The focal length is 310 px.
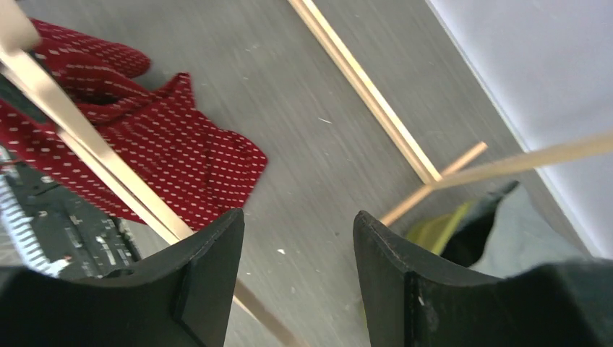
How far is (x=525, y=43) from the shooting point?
1.767ft

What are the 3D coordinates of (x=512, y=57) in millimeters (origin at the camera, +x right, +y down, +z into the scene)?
(388, -221, 570)

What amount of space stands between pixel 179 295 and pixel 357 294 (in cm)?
50.0

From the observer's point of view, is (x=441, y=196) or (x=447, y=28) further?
(x=447, y=28)

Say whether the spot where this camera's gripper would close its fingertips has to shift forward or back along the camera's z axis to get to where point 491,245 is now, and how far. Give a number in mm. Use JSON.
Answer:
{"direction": "forward", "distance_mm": 194}

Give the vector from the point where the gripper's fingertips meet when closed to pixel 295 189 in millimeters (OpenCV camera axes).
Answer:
(-10, 2, 391)

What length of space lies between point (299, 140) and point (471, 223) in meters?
0.299

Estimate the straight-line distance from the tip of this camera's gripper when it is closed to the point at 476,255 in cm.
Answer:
35.1

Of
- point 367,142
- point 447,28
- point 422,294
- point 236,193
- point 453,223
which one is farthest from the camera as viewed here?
point 447,28

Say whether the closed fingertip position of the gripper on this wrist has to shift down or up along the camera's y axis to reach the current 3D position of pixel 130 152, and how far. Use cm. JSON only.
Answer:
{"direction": "up", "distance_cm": 5.3}

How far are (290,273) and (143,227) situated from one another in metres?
0.248

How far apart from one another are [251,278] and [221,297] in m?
0.418

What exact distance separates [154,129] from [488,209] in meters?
0.471

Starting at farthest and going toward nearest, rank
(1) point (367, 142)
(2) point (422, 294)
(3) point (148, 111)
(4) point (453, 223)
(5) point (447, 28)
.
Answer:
(5) point (447, 28), (1) point (367, 142), (3) point (148, 111), (4) point (453, 223), (2) point (422, 294)

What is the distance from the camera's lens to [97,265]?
1.555 feet

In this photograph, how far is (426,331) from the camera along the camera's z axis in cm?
6.4

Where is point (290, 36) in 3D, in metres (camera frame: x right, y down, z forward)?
(-0.022, -0.266, 0.589)

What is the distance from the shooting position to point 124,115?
0.432m

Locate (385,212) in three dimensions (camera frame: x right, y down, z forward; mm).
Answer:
(148, 62, 557)

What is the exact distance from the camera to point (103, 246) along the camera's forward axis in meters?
0.480

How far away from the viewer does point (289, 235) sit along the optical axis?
0.526 metres

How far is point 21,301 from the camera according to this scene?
1.41 inches

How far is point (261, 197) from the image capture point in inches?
20.84

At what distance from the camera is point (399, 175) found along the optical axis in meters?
0.573

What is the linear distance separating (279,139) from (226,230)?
17.55 inches

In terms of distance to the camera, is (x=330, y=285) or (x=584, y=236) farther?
(x=584, y=236)
